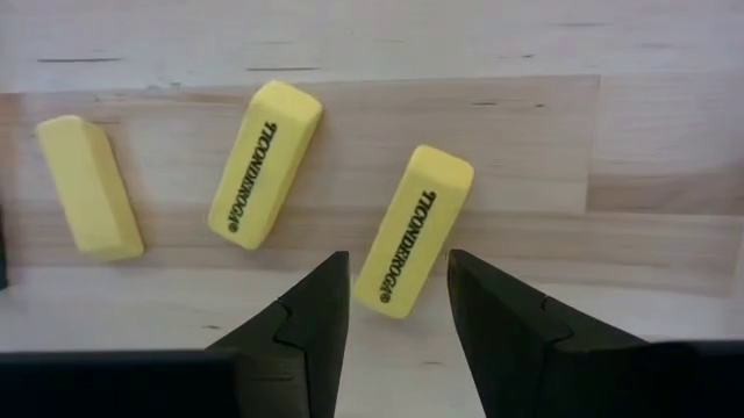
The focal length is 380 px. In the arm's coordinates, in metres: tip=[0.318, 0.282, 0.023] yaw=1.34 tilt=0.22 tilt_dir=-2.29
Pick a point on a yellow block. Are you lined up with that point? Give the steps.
Yellow block: at (76, 146)
Spot straight below the gripper: (412, 247)
Gap right in the image ≈ -0.126 m
Gap up in the image ≈ 0.031 m
Image right, in the arm's axes = (cos(yaw), sin(yaw)) = (cos(1.34), sin(1.34)) = (0.229, 0.973)
Image up, in the arm's axes = (-sin(yaw), cos(yaw)) = (-0.973, 0.229)
Move = gap right * image right + gap up * image up = -0.126 * (0.229, 0.973) + 0.031 * (-0.973, 0.229) = (-0.059, -0.115) m
Target = tip + move = (0.318, 0.282) + (-0.059, -0.115) = (0.259, 0.167) m
Length of the move = sqrt((-0.059)^2 + (-0.115)^2) = 0.129 m
Lined up (within 0.02 m)? 0.129 >= 0.02, so no
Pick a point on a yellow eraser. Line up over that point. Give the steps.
Yellow eraser: at (283, 114)
Spot straight below the gripper: (412, 247)
Gap right in the image ≈ -0.044 m
Gap up in the image ≈ 0.043 m
Image right, in the arm's axes = (cos(yaw), sin(yaw)) = (cos(1.34), sin(1.34)) = (0.229, 0.973)
Image up, in the arm's axes = (-sin(yaw), cos(yaw)) = (-0.973, 0.229)
Move = gap right * image right + gap up * image up = -0.044 * (0.229, 0.973) + 0.043 * (-0.973, 0.229) = (-0.052, -0.033) m
Target = tip + move = (0.318, 0.282) + (-0.052, -0.033) = (0.266, 0.249) m
Length of the move = sqrt((-0.052)^2 + (-0.033)^2) = 0.062 m
Lined up before moving (within 0.02 m)? 0.062 >= 0.02, so no
